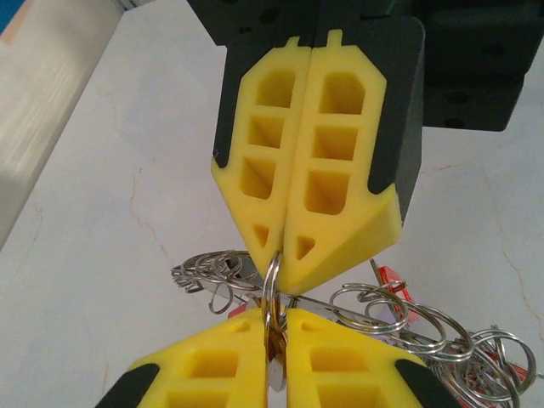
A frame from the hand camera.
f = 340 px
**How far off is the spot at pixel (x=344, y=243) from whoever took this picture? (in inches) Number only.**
3.1

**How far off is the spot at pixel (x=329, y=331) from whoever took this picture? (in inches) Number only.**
3.0

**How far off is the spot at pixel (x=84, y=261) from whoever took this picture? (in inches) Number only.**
15.9

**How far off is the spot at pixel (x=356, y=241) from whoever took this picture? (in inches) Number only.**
3.2

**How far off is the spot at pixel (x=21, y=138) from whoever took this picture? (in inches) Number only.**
21.6

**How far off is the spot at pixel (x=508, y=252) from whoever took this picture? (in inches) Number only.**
9.1

